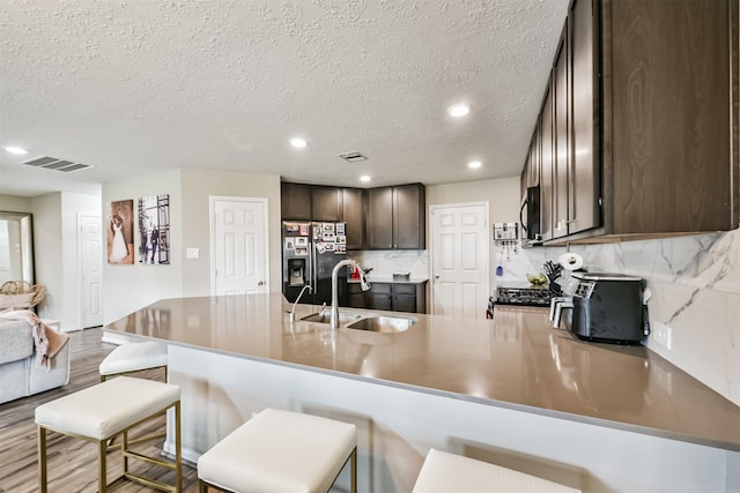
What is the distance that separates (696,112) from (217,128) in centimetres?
278

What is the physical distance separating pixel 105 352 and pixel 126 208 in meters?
1.91

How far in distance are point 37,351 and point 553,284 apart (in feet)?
15.1

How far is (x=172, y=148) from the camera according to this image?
3.06m

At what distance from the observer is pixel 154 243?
13.4ft

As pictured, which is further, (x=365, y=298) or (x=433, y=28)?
(x=365, y=298)

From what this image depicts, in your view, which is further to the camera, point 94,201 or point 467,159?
point 94,201

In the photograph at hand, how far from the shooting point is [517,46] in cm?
158

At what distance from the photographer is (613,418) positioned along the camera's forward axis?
2.65 feet

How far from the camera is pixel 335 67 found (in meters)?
1.75

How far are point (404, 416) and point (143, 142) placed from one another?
3.16m

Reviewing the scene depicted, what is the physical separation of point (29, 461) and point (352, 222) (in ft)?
12.9

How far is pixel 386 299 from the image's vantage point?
4789mm

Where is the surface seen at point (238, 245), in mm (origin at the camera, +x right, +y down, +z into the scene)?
(-1672, -15, 4074)

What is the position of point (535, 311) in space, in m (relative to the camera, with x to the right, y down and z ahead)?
(1.44, 0.56, 2.77)

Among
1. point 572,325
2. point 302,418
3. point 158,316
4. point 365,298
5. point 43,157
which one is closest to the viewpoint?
point 302,418

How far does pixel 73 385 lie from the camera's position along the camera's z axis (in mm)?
3113

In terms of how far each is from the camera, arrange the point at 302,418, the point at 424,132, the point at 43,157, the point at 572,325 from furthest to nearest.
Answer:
the point at 43,157 → the point at 424,132 → the point at 572,325 → the point at 302,418

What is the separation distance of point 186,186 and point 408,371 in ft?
12.4

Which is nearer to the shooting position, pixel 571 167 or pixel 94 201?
pixel 571 167

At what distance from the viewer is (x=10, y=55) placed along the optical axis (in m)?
1.61

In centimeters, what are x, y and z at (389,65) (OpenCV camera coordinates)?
(10, -98, 173)

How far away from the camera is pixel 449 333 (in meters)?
1.62
